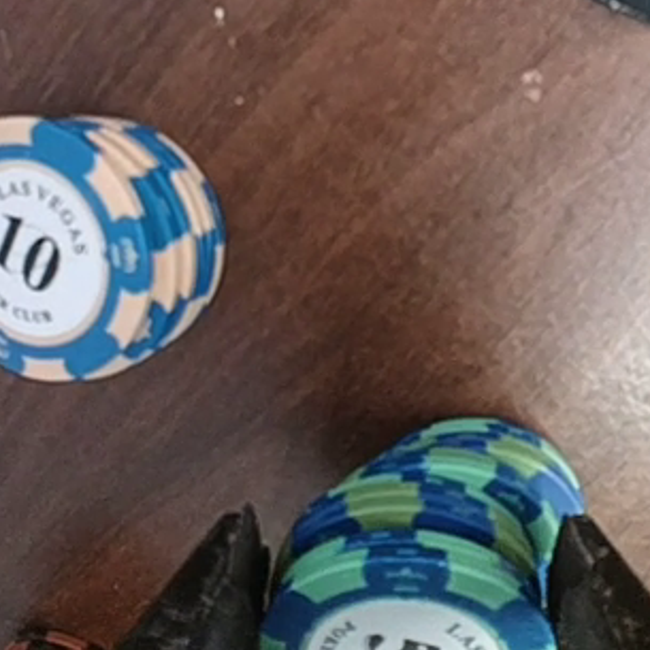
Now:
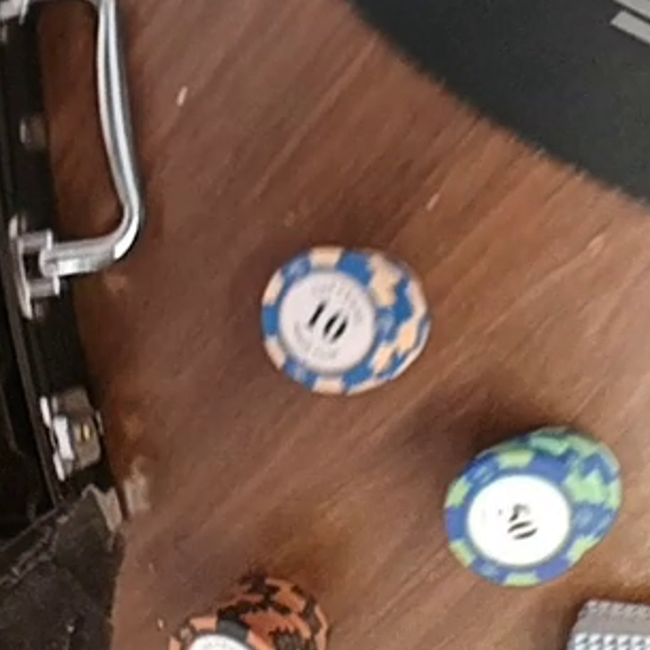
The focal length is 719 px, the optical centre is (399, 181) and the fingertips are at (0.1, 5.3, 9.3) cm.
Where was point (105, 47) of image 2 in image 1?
out of view
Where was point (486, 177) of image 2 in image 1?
out of view
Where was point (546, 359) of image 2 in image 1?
[447, 296]
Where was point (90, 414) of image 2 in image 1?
out of view
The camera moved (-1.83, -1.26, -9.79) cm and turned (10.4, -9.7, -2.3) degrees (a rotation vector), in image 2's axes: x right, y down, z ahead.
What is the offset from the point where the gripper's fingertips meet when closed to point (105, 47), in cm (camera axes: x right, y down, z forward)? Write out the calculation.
Match in image 1: out of view, so can't triangulate
Estimated depth ≈ 22.6 cm
Right of the camera ≈ -9.9 cm
Down from the camera ≈ -4.5 cm
From the fingertips = (right, down, depth) - fingertips = (-9.9, -4.5, 22.6) - (0.1, 5.3, 9.3) = (-10.0, -9.8, 13.3) cm
If I closed now, would that point be between the fingertips? no
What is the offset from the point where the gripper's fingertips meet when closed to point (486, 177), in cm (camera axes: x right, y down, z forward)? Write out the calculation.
Match in image 1: out of view, so can't triangulate
Estimated depth ≈ 20.9 cm
Right of the camera = (x - centre x) × depth / focal length = (486 - 399) × 20.9 / 719 = 2.5 cm
Down from the camera = (y - centre y) × depth / focal length = (177 - 181) × 20.9 / 719 = -0.1 cm
From the fingertips = (right, down, depth) - fingertips = (2.5, -0.1, 20.9) - (0.1, 5.3, 9.3) = (2.4, -5.4, 11.6) cm
If I closed now, would that point be between the fingertips? no
